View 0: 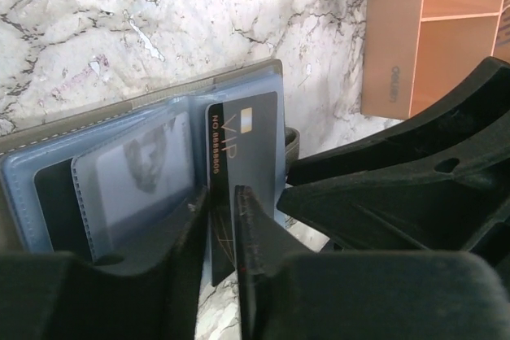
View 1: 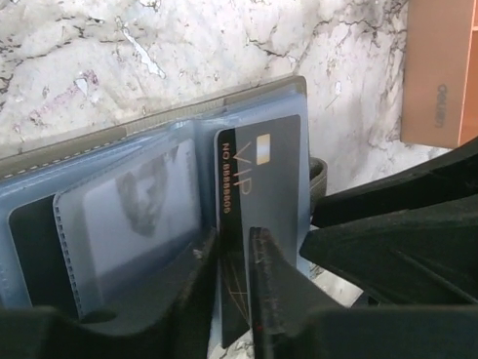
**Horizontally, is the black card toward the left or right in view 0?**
left

